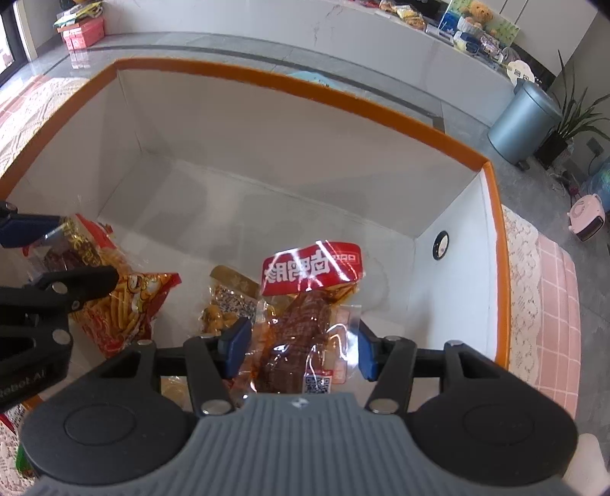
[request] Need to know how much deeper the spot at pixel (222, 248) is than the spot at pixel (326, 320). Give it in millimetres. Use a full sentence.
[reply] Along the optical axis, the spot at pixel (222, 248) is offset behind the spot at pixel (326, 320) by 87 mm.
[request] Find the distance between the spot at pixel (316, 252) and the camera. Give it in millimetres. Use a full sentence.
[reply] The depth of the spot at pixel (316, 252) is 151 mm.
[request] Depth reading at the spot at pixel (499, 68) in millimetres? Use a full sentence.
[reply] The spot at pixel (499, 68) has a depth from the camera of 912 mm.
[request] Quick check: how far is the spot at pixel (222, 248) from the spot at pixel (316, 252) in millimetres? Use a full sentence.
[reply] Between the spot at pixel (222, 248) and the spot at pixel (316, 252), the distance is 96 mm.
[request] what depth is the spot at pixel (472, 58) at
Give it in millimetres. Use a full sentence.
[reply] From where the picture was taken, the spot at pixel (472, 58) is about 888 mm away.
